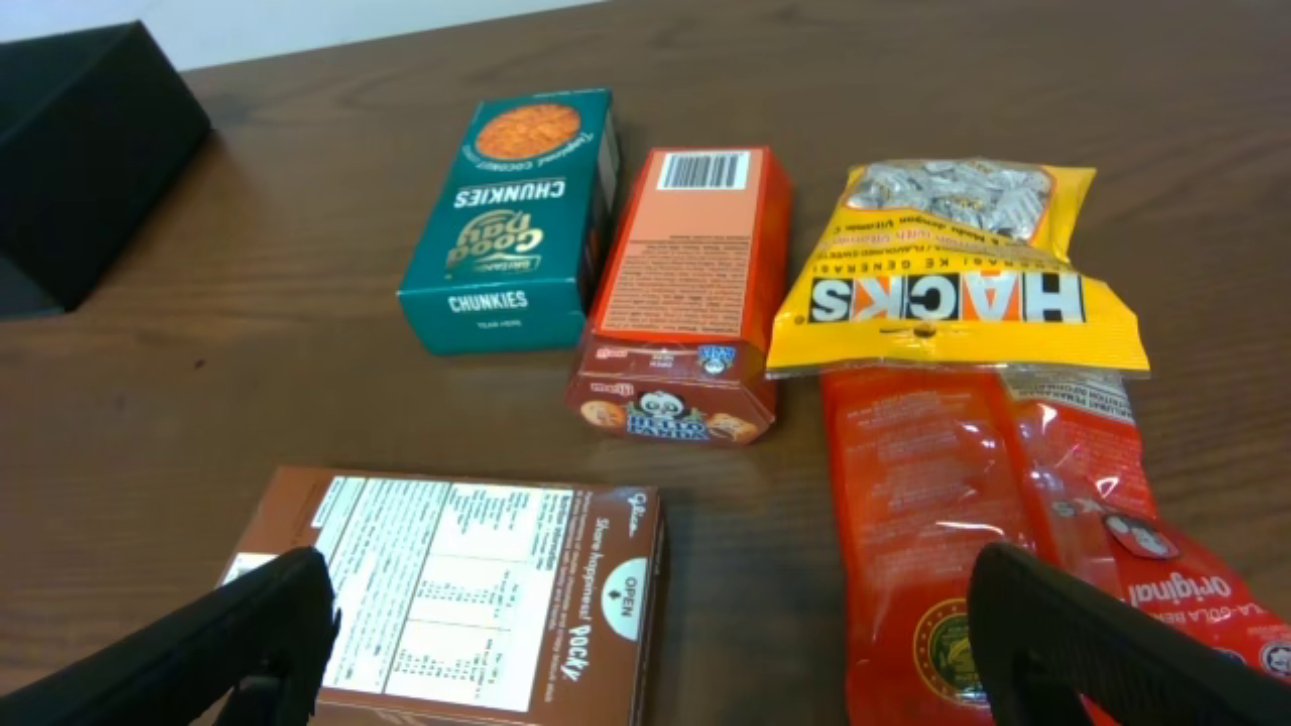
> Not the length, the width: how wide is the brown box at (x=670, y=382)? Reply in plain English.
Probably around 70mm.
